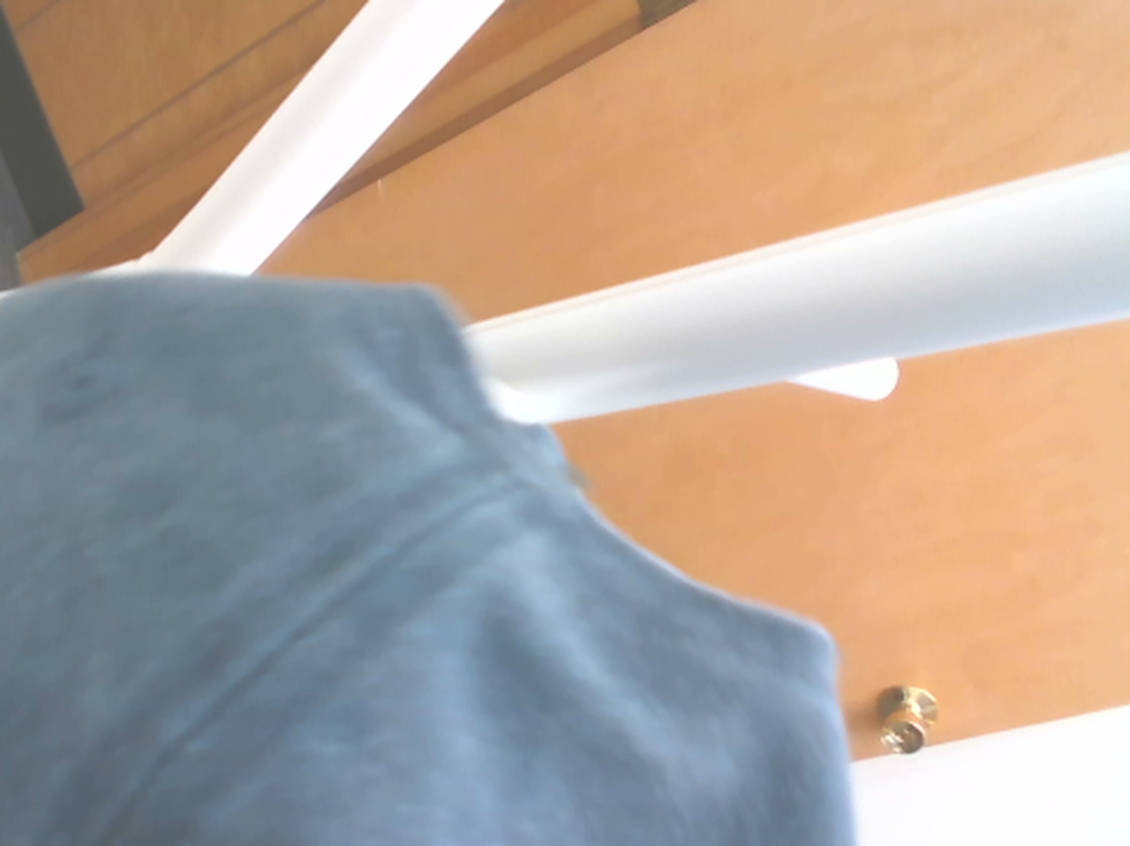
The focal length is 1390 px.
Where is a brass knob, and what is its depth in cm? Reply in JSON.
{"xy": [905, 708], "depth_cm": 125.3}
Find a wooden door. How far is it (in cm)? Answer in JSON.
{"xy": [716, 512], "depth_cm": 131.6}
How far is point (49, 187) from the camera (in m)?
1.827
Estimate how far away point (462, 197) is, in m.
1.388
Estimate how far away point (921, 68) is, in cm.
112.5
